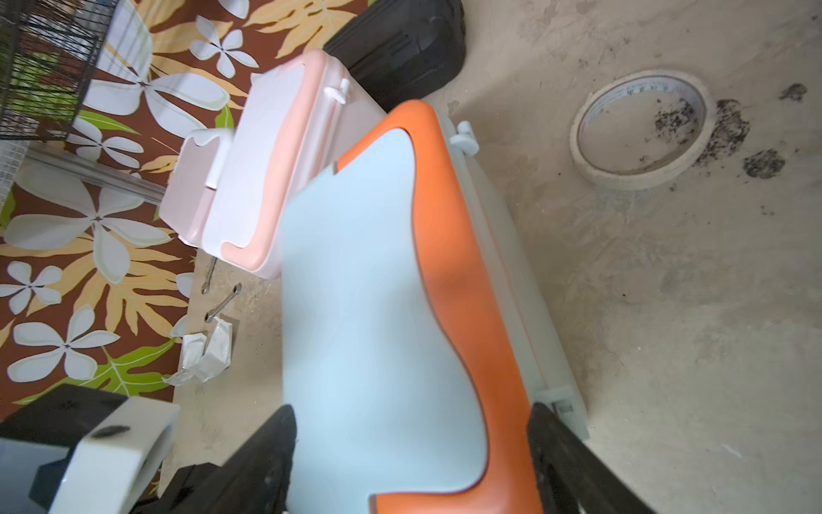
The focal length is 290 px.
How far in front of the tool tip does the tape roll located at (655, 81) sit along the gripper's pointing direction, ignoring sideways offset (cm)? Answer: 20.6 centimeters
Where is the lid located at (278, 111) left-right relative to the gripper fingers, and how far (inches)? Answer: 5.2 inches left
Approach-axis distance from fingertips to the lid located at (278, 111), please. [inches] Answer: 10.0 inches
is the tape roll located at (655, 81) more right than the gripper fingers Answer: yes
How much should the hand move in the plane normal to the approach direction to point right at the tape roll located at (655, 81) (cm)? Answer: 19.8 centimeters right, 10.2 centimeters up
